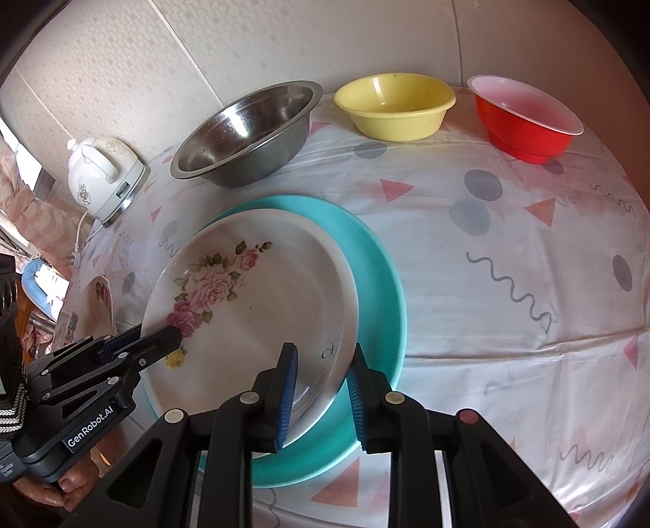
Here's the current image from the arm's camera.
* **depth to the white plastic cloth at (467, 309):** 12.1 cm.
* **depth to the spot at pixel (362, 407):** 7.5 cm.
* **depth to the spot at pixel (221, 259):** 17.4 cm.
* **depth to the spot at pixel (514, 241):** 12.5 cm.
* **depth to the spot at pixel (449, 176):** 16.0 cm.
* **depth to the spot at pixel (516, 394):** 9.2 cm.
